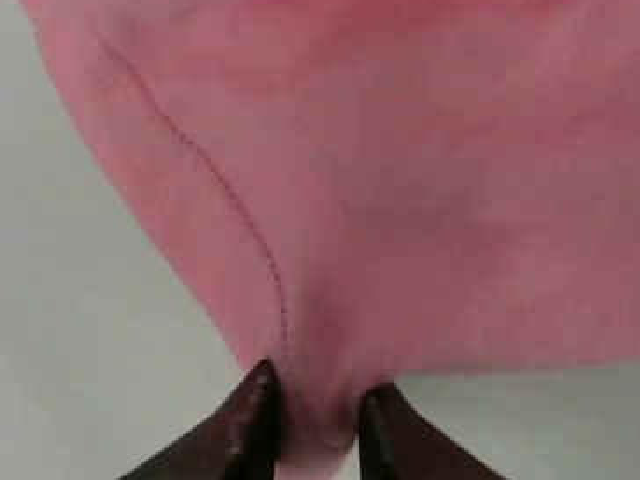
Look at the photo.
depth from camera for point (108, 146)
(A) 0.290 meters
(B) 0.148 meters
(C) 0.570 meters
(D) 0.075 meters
(B)
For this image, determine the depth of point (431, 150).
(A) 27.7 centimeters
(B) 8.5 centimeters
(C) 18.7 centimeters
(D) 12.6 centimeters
(D)
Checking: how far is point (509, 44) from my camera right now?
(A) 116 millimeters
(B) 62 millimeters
(A)
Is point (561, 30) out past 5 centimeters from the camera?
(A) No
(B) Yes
(B)
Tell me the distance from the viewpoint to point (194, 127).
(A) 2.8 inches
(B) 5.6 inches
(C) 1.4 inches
(B)
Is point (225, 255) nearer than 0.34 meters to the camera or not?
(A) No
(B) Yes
(B)
